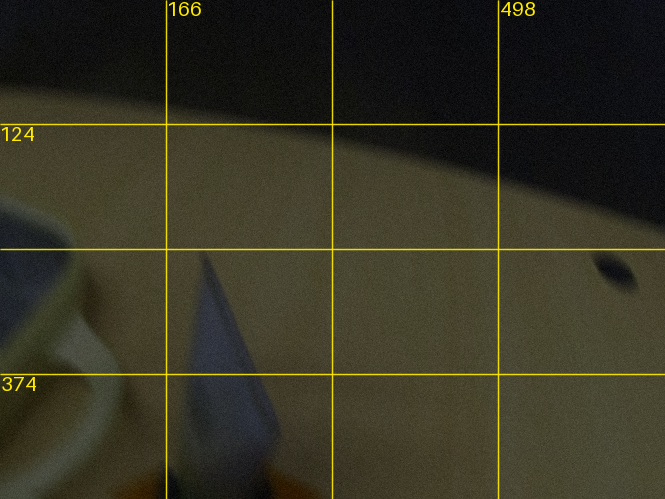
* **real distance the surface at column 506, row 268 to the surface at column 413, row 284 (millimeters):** 111
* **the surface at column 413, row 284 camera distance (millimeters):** 443
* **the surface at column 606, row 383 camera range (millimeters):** 382
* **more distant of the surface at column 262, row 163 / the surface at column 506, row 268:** surface at column 262, row 163
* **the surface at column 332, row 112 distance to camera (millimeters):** 612
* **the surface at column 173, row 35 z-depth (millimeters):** 564
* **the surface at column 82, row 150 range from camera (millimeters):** 541
